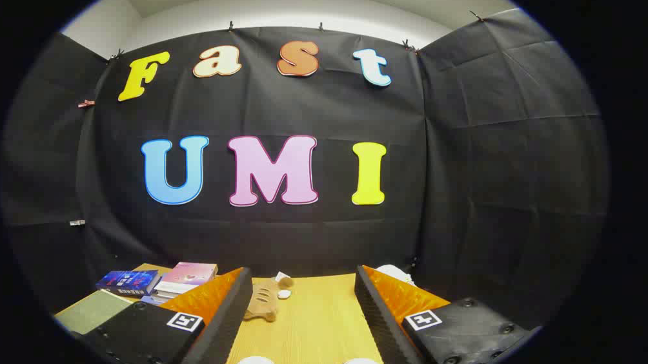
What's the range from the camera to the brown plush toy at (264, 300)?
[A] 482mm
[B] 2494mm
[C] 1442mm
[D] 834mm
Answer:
[A] 482mm
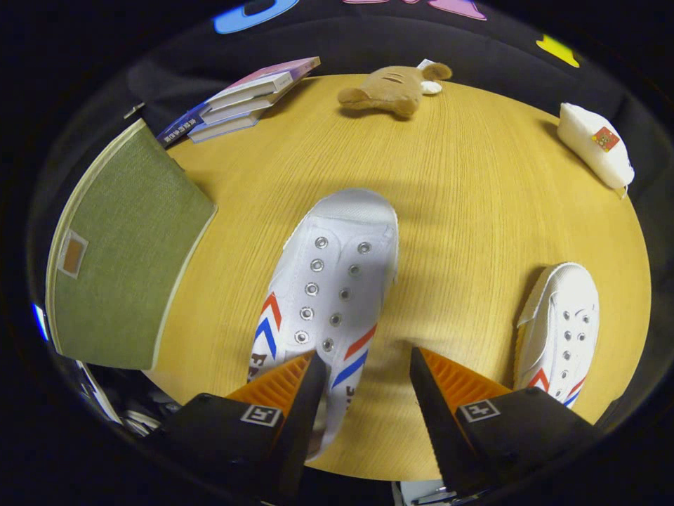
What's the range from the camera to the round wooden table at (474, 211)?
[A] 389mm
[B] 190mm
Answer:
[B] 190mm
